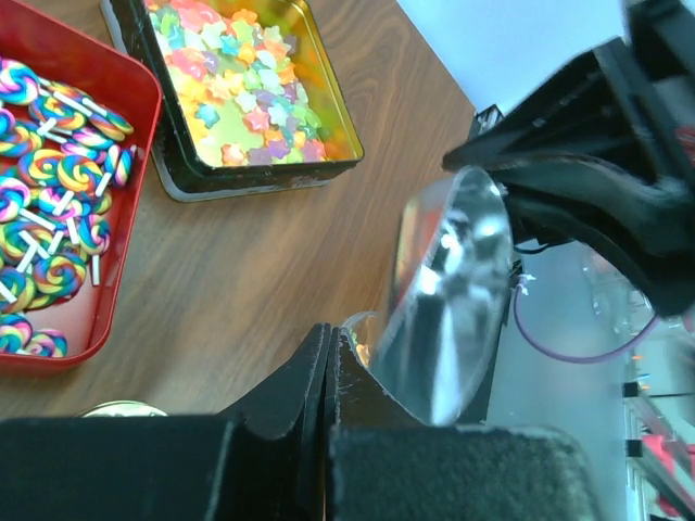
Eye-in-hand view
[request] Is the surface at (596, 175) nearer than 0.25 metres to the camera or not?
1) No
2) Yes
[reply] 2
[request] Quick check: how far is the surface at (376, 241) from the surface at (332, 408)?
1) 0.378 metres
2) 0.176 metres
[reply] 1
[request] Camera-to-surface at (186, 77) range?
1) 0.334 metres
2) 0.659 metres
3) 0.170 metres
[reply] 1
[request] What distance separates the surface at (332, 408) from the camera?
1) 0.077 metres
2) 0.150 metres
[reply] 1
